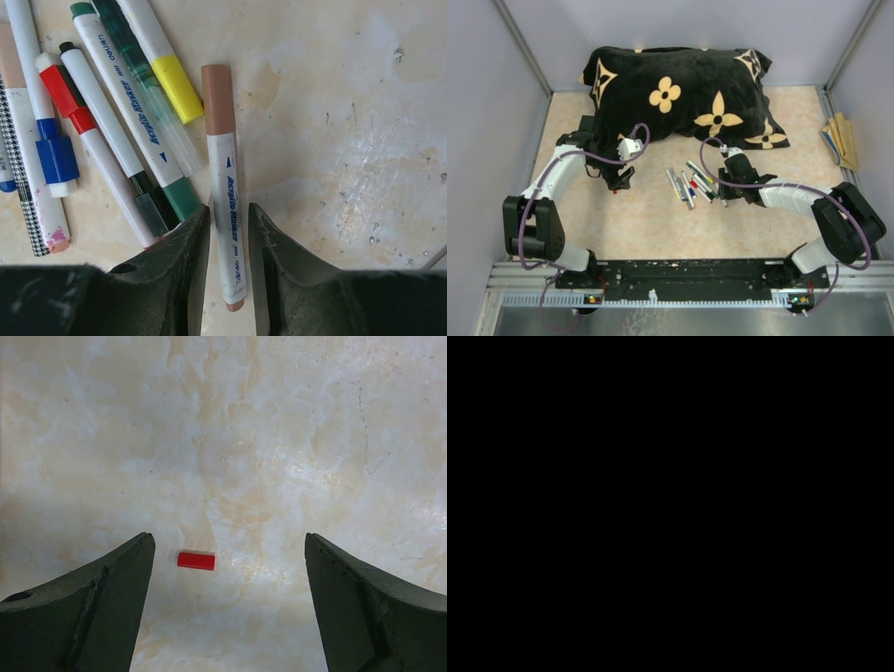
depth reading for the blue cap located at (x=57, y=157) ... 16.1 cm
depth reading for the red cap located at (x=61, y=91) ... 14.9 cm
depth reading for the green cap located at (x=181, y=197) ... 15.1 cm
